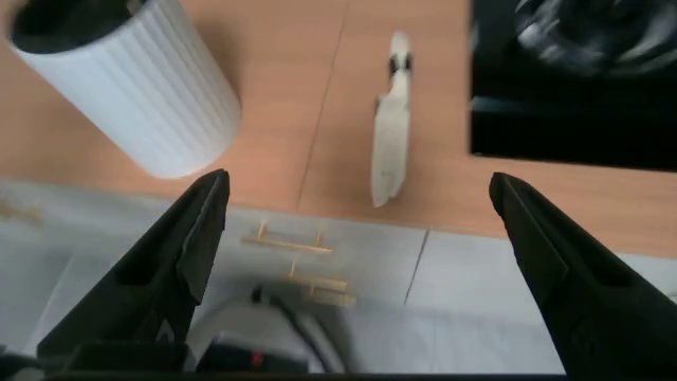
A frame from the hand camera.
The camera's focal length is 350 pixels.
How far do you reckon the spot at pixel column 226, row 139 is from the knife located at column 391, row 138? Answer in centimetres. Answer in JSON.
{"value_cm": 21.2}
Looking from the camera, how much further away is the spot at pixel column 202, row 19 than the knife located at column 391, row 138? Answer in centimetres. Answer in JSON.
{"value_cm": 14.9}
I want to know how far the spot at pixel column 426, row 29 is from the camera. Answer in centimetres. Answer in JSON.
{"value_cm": 50.3}
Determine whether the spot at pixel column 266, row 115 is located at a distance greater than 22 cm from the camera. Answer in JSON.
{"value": true}
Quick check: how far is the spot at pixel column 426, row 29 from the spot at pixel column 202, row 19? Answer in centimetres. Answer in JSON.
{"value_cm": 36.5}
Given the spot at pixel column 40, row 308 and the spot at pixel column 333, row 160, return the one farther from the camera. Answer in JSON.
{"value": "spot at pixel column 40, row 308"}
